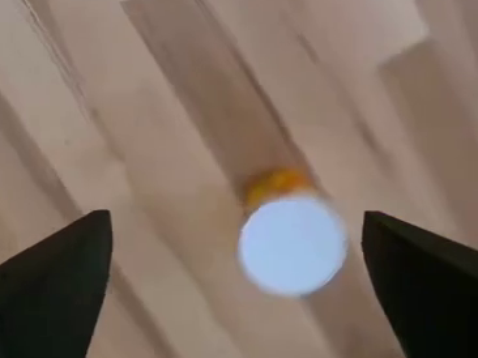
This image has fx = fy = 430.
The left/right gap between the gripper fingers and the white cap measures 0.027 meters to the right.
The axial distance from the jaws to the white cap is 0.061 meters.
